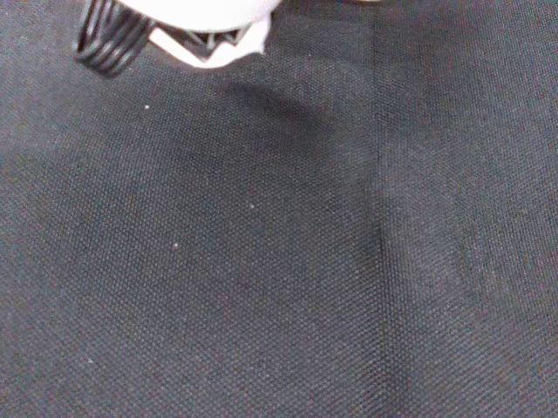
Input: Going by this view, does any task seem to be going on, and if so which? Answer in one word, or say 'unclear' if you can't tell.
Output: Unclear
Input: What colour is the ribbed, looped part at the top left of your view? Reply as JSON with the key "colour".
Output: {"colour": "black"}
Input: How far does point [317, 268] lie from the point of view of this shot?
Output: 10.7cm.
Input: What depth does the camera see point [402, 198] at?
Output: 11.6cm.
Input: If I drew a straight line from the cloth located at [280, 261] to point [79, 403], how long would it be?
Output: 4.4cm.
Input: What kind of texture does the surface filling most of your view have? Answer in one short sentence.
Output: It has a fine woven texture, like fabric.
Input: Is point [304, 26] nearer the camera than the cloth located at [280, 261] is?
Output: No.
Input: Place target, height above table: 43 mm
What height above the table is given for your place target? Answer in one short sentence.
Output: The place target is 43 mm above the table.
